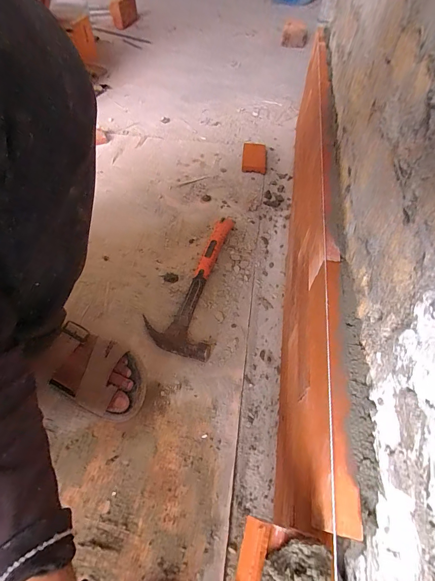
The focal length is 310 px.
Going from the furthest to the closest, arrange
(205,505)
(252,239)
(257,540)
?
(252,239)
(205,505)
(257,540)

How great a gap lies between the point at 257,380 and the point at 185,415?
0.127 m

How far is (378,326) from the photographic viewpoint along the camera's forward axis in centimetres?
23.8

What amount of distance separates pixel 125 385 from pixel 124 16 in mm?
1720

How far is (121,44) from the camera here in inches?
57.36

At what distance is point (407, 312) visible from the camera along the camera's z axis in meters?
0.202

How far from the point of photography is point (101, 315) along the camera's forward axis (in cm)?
56.7

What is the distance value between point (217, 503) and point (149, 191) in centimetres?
66.3

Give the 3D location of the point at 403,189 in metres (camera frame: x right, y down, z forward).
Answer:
(0.134, -0.072, 0.223)

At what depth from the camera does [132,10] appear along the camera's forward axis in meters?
1.436

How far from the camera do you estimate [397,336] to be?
21.0cm

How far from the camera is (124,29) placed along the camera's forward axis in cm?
144.9

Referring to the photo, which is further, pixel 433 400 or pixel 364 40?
pixel 364 40

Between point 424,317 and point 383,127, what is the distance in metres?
0.189

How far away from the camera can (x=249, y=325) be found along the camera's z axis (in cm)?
55.4

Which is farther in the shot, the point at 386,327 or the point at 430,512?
the point at 386,327

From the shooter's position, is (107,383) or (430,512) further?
(107,383)

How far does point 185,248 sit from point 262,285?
0.183m

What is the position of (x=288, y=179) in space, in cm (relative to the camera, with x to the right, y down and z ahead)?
(18.7, -29.1, 81.5)

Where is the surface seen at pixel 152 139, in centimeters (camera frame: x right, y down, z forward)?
(-19.0, -43.9, 90.3)

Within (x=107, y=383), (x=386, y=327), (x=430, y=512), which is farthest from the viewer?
(x=107, y=383)

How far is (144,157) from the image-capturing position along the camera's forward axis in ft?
2.814

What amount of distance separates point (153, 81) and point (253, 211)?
2.936 ft
